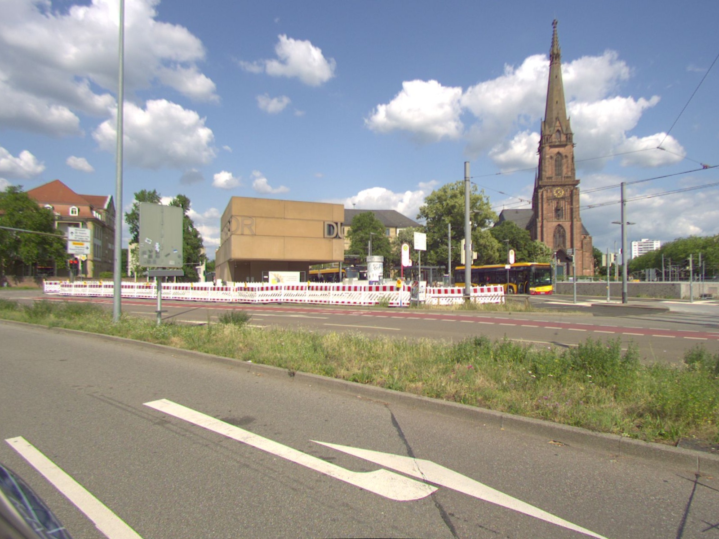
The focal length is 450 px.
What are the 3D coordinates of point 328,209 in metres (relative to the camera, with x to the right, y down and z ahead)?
(-2.58, -4.91, 37.42)

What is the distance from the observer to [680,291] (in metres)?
35.6

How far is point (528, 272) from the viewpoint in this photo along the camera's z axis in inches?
1477

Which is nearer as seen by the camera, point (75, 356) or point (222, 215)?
point (75, 356)

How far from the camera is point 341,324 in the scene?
48.2 feet

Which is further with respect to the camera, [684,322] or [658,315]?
[658,315]

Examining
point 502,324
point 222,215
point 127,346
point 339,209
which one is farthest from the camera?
point 222,215

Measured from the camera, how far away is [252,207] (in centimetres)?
3526

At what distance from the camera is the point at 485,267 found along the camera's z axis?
43399 millimetres

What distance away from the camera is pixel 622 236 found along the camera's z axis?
26.4m

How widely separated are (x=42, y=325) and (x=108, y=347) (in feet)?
18.0

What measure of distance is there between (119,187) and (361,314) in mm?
9650

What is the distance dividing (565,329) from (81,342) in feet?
41.0

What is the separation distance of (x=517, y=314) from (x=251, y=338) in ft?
38.3

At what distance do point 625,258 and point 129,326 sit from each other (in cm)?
2635

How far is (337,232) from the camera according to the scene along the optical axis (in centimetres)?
3766

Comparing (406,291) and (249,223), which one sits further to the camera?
(249,223)

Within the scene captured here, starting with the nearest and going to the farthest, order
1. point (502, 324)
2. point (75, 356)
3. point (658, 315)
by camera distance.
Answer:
1. point (75, 356)
2. point (502, 324)
3. point (658, 315)

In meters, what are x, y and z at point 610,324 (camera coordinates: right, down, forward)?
(8.26, 1.75, 14.54)

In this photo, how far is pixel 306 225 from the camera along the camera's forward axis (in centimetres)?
3672

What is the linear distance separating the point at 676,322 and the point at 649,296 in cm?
2623

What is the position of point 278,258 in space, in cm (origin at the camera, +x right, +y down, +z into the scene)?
(-643, -85, 3586)

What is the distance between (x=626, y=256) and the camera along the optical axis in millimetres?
26307
